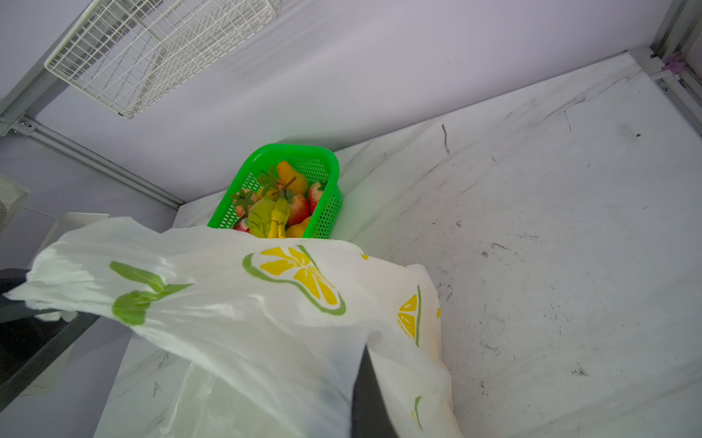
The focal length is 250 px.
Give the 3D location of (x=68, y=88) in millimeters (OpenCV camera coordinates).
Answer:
(-567, -234, 499)

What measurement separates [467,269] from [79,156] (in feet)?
3.054

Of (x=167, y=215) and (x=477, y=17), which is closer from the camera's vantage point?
(x=477, y=17)

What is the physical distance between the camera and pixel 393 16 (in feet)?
1.212

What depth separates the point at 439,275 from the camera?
0.364 meters

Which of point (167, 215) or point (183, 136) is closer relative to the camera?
point (183, 136)

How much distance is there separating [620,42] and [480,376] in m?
0.520

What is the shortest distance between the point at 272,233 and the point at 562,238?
1.329 feet

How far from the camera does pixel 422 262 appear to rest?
0.383m

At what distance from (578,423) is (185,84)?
2.416 ft

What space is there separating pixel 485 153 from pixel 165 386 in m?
0.756

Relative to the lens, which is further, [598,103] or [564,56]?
[564,56]

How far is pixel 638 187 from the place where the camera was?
30.3 centimetres

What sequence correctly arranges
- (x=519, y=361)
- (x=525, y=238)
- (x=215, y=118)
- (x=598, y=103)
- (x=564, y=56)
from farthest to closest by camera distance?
(x=215, y=118) > (x=564, y=56) > (x=598, y=103) > (x=525, y=238) > (x=519, y=361)

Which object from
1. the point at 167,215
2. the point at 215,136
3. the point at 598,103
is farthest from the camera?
the point at 167,215

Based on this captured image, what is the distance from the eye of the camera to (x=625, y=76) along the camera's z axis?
14.34 inches

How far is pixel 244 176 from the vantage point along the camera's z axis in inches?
21.51

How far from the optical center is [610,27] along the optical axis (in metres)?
0.370

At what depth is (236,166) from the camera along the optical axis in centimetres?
67.5

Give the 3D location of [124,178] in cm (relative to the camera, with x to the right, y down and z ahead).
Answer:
(-64.2, -8.9, 70.9)

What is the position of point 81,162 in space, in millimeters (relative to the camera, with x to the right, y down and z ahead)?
(-696, -120, 644)

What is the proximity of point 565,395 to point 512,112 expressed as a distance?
38.1 cm

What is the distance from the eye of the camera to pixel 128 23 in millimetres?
371
